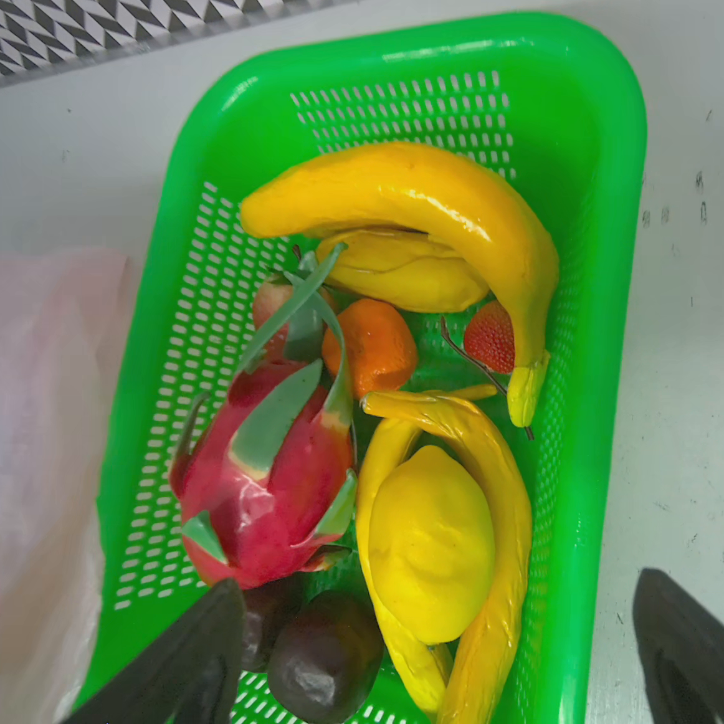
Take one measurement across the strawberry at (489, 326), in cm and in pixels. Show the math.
Physical span: about 3.5 cm
Edges: (489, 303), (489, 367)
Span in the image = 367 - 303 = 64 px
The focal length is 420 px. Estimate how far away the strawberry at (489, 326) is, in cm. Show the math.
Depth = focal length * physical span / span in the image = 420 * 3.5 / 64 = 23.0 cm
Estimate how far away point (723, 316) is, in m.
0.237
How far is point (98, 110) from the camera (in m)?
0.464
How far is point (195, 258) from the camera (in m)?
0.261
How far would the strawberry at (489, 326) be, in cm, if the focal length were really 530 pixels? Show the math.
Depth = focal length * physical span / span in the image = 530 * 3.5 / 64 = 29.0 cm
